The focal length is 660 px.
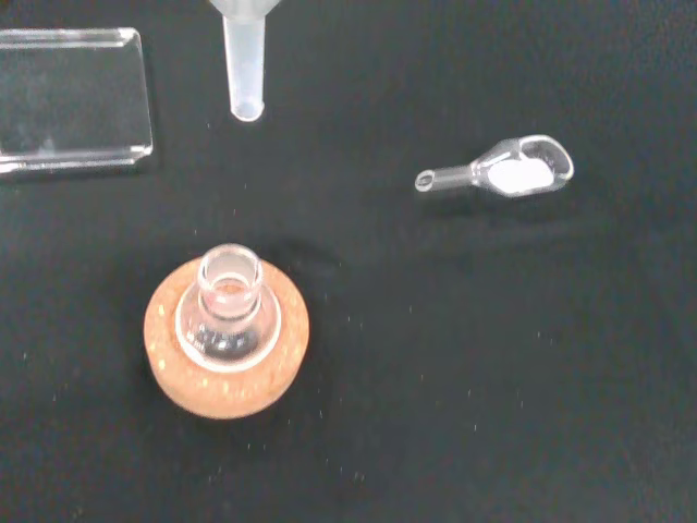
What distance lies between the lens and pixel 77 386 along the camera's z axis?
0.32 metres

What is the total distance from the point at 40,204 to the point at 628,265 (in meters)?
0.35

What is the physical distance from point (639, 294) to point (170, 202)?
0.941 feet

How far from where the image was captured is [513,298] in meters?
0.39

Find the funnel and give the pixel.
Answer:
[244, 55]

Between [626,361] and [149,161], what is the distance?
299mm

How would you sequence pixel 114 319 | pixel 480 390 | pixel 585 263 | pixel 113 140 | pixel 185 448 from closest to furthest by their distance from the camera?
pixel 185 448 → pixel 114 319 → pixel 480 390 → pixel 113 140 → pixel 585 263

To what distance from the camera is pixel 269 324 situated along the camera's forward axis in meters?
0.32

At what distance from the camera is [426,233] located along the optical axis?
0.40m

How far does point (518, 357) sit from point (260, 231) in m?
0.16

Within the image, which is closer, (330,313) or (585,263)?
(330,313)

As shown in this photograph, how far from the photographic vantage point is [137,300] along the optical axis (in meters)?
0.35

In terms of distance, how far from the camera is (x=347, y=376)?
1.150ft

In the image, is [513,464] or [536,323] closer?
[513,464]

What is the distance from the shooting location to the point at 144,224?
1.205ft

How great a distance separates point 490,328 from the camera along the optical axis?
1.247ft

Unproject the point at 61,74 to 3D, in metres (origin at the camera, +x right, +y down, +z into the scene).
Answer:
(-0.173, -0.112, 0.401)

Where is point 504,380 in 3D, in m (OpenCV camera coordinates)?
(0.084, 0.065, 0.367)
